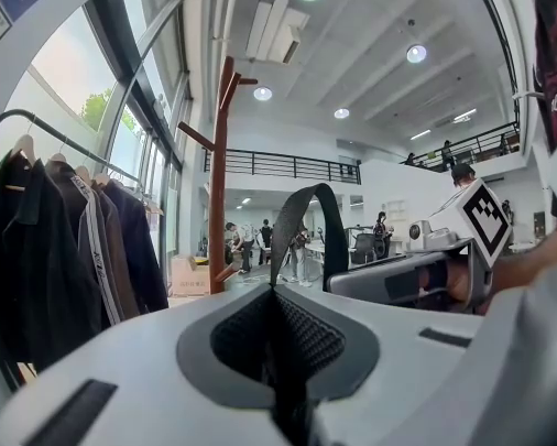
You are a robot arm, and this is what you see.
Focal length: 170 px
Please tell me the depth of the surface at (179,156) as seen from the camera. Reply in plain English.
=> The estimated depth of the surface at (179,156) from the camera is 9.7 ft.
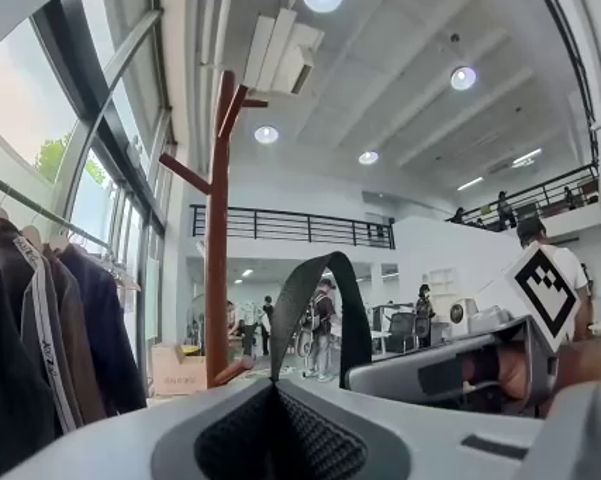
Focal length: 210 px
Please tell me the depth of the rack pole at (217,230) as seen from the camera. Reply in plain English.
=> The estimated depth of the rack pole at (217,230) from the camera is 0.9 ft.
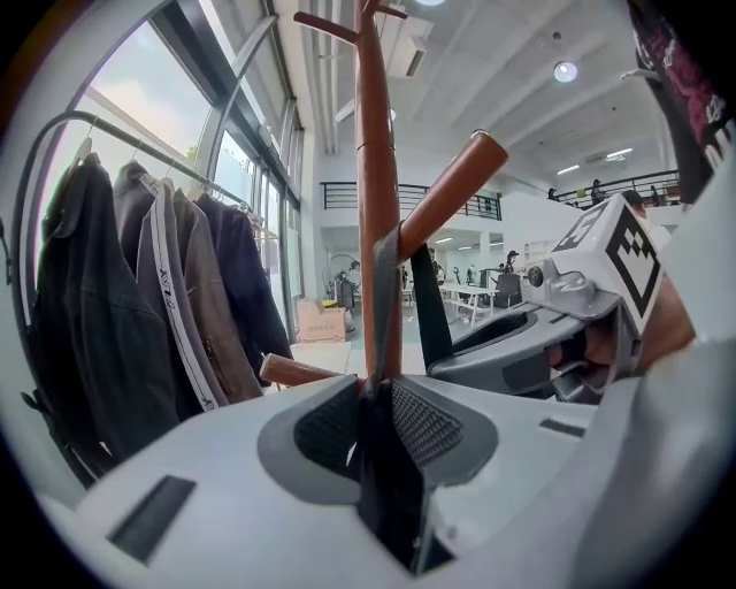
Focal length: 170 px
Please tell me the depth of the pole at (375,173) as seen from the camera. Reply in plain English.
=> The estimated depth of the pole at (375,173) from the camera is 0.4 ft.
